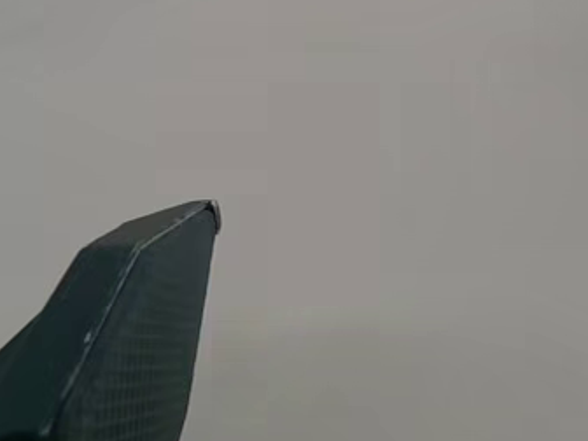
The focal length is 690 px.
The photo places pixel (175, 438) at a depth of 3.3 inches.
From where the picture was taken, pixel (168, 368) is about 3.2 inches away.
A straight line from pixel (147, 231) to pixel (102, 417) would be 1.0 inches long.
From the lens, pixel (111, 373) is about 2.6 inches away.
The camera depth at pixel (44, 419) is 2.3 inches.
